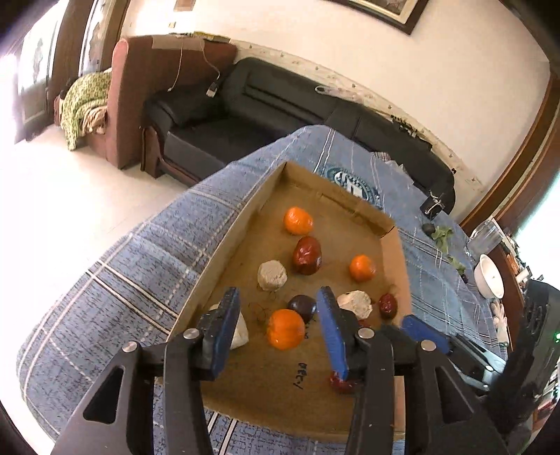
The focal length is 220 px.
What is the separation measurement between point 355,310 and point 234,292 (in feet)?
0.42

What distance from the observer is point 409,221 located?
426mm

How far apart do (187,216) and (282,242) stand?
10.6cm

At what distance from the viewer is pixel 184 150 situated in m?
0.99

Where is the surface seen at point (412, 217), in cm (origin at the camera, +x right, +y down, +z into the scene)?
(32.4, -4.3, 45.1)

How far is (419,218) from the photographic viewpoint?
1.550 feet

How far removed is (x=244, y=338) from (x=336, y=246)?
0.569ft

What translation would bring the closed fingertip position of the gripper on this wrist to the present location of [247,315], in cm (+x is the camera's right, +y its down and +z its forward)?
(-2.6, 3.2, 3.8)

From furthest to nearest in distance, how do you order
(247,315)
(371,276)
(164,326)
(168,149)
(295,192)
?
(168,149)
(295,192)
(371,276)
(247,315)
(164,326)

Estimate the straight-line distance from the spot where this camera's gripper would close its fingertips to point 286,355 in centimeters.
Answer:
6.8

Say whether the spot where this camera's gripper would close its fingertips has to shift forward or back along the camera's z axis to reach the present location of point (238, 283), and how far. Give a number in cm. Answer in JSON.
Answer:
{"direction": "forward", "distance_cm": 5.4}

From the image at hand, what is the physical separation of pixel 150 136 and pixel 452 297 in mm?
1526

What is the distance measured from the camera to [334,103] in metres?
1.13

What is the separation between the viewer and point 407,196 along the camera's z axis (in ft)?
1.77

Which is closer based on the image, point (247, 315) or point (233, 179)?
point (247, 315)

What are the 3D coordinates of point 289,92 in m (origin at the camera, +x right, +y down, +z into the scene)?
(0.065, -0.913, 1.164)

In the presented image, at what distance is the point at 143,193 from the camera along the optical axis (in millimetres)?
1107

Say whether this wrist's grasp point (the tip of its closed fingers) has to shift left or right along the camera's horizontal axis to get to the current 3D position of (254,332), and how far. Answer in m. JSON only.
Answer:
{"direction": "left", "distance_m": 0.019}

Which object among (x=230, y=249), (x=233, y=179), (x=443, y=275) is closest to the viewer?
(x=230, y=249)

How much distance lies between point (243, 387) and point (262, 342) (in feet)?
0.14

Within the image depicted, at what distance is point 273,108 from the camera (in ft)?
4.03

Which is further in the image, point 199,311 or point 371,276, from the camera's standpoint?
point 371,276

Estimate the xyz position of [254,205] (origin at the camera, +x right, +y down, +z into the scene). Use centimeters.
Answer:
(-2.6, -3.2, 22.8)

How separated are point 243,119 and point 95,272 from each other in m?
1.40

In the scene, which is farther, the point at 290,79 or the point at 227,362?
the point at 290,79

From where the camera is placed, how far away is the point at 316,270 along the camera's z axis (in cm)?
20.6

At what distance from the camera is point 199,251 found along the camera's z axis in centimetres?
18.5
